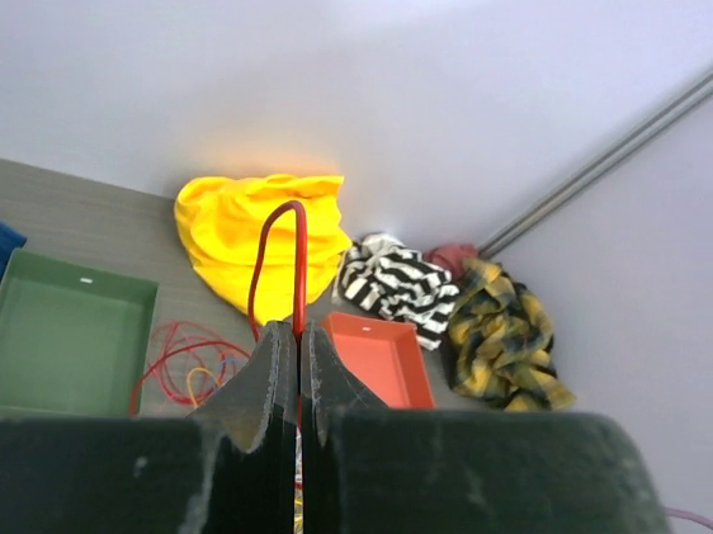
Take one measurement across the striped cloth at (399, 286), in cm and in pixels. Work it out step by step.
True span ≈ 14.2 cm
Opposite edges: (381, 316), (420, 254)
Span in the image = √((420 - 381)² + (316 - 254)²) = 73 px
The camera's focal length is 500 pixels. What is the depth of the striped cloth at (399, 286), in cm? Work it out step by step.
Depth = focal length · true span / span in the image = 500 · 14.2 / 73 = 97.3 cm
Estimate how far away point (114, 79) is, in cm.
66.0
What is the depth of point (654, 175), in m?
0.839
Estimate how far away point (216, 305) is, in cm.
79.2
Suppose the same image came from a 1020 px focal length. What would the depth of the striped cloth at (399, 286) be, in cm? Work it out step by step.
Depth = focal length · true span / span in the image = 1020 · 14.2 / 73 = 198.4 cm
